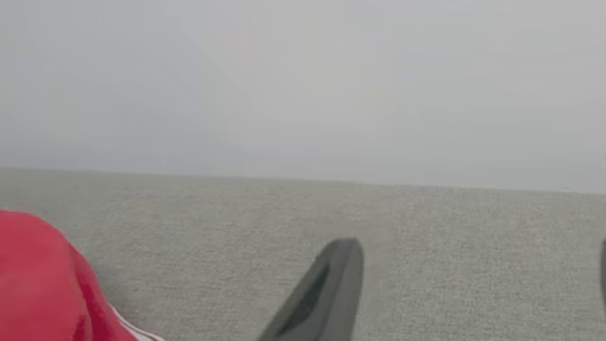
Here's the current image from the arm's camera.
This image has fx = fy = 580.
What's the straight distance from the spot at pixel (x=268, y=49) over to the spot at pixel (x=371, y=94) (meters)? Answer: 0.102m
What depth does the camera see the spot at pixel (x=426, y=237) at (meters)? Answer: Looks like 0.343m.
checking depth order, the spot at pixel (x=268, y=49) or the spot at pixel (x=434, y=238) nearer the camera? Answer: The spot at pixel (x=434, y=238) is nearer the lens.
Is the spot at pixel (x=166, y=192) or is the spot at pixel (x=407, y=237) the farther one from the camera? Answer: The farther one is the spot at pixel (x=166, y=192).
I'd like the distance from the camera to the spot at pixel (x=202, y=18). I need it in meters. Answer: 0.565m, roughly.
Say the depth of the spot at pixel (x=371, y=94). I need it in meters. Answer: 0.560m, roughly.
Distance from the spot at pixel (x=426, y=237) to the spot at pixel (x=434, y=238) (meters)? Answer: My estimate is 0.006m.
